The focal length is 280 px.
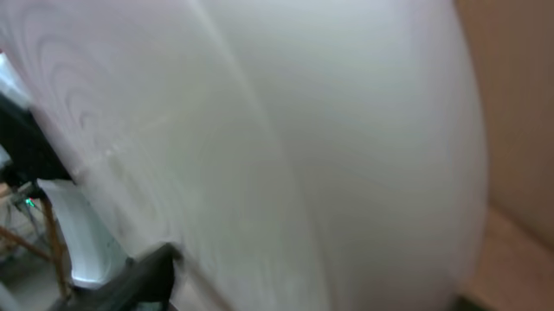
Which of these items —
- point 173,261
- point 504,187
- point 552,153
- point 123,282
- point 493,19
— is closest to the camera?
point 123,282

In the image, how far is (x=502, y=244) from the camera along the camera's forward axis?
52.3 cm

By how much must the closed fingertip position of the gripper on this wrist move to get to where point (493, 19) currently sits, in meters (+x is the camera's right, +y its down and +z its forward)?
(0.386, -0.273, 0.396)

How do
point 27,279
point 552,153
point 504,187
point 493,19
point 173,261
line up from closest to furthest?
point 173,261 < point 552,153 < point 493,19 < point 504,187 < point 27,279

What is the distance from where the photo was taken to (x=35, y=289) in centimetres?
196.8

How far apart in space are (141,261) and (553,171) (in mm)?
612

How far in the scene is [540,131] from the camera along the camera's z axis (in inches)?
17.82

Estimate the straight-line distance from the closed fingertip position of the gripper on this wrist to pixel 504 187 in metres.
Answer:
0.660

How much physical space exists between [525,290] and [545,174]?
0.192m

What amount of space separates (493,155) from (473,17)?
0.906 ft

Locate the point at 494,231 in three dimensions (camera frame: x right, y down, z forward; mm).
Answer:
(436, 155, 551)

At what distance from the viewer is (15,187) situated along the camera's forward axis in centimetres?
150.7

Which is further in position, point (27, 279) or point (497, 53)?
point (27, 279)

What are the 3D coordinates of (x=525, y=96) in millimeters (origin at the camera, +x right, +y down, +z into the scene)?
(419, -97, 464)

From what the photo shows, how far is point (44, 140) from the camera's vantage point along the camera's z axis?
0.302 meters

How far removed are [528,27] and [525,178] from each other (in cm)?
26.0

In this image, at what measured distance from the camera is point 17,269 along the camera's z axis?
87.93 inches

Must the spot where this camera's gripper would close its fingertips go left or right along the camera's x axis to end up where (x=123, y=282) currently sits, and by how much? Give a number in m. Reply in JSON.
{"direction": "left", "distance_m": 0.035}

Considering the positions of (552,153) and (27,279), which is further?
(27,279)

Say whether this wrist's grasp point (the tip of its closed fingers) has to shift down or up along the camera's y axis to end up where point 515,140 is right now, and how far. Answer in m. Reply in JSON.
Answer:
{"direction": "up", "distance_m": 0.060}

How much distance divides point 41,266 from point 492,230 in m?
2.920

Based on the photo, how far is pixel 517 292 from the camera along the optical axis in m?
0.438

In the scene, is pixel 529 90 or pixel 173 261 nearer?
pixel 173 261

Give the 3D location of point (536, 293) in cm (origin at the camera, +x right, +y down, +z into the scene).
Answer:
(40.4, 21.6, 43.2)

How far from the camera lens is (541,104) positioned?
0.441 meters

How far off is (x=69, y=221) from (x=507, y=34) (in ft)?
2.444

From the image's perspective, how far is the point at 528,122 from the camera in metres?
0.470
